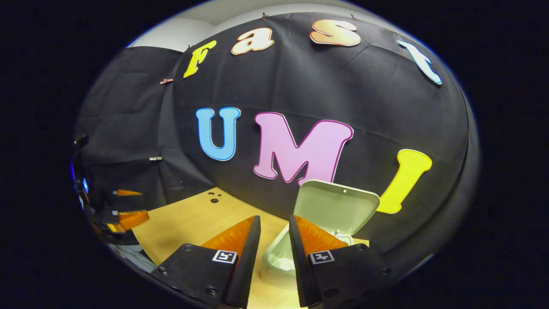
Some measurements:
**How far away does the point at (339, 65) sit from the point where this was shot? No need to be exact.**
31 centimeters

**Is it the point at (293, 187) or the point at (303, 111) that's closer to the camera?**
the point at (303, 111)

**distance from camera to the point at (196, 192)? No need to be exact.**
97 centimeters

